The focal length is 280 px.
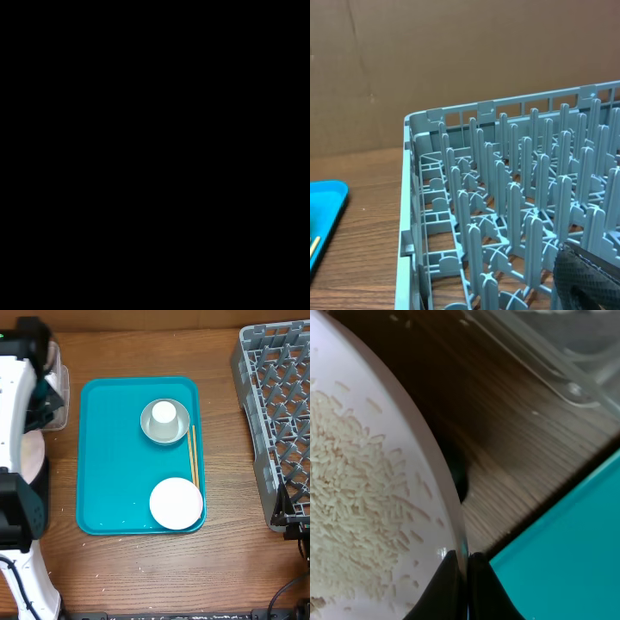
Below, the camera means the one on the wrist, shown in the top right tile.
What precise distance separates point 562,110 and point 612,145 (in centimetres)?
9.9

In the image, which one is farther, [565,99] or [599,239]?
[565,99]

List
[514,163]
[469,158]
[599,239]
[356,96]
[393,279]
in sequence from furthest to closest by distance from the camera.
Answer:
[356,96], [469,158], [514,163], [393,279], [599,239]

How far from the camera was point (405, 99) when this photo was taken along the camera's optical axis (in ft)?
1.923

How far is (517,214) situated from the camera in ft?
0.998

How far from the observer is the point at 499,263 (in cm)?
30.2

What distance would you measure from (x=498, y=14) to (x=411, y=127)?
26.5 centimetres

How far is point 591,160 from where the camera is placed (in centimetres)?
36.3

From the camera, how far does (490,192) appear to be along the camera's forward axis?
0.426 metres

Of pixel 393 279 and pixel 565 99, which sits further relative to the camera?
pixel 565 99

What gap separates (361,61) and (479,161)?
31.4 cm

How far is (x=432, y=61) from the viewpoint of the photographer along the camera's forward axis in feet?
1.830

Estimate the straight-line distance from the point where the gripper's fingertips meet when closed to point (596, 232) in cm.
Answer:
22.3

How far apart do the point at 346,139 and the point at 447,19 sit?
13.26 inches

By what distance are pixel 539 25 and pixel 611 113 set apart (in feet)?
0.677

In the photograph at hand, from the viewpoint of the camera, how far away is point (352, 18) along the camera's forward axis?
1.651ft

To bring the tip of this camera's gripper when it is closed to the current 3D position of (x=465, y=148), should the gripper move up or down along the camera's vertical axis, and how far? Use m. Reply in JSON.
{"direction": "up", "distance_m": 0.046}

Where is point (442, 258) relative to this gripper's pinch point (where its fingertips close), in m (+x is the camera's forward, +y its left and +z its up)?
(0.203, 0.009, -0.075)

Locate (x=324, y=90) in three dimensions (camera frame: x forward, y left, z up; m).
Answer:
(0.558, 0.301, 0.140)

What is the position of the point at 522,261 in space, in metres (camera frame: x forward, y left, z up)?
(0.316, -0.060, -0.115)

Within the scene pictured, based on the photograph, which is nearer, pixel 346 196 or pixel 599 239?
pixel 599 239

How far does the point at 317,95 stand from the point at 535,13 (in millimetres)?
465

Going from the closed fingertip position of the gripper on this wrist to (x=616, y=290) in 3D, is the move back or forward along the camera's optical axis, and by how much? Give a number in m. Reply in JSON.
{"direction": "back", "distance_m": 0.021}

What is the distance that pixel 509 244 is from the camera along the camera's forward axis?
0.321m

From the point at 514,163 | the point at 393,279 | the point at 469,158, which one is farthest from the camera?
the point at 469,158

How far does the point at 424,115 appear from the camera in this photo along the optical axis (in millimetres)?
502

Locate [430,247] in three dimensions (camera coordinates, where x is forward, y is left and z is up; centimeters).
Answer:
(33.9, 4.2, -11.3)
